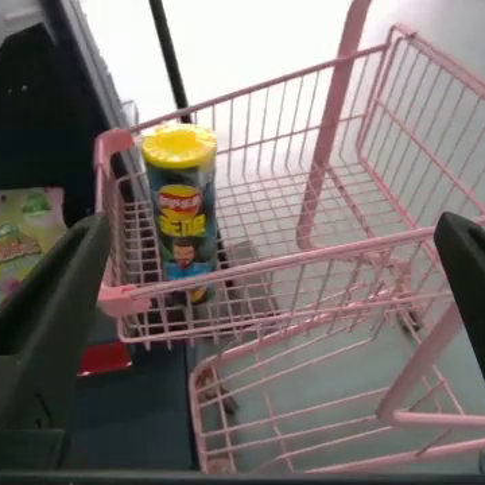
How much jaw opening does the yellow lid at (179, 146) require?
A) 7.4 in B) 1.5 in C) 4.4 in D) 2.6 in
D
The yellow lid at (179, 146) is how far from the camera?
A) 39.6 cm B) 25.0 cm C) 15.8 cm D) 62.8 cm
A
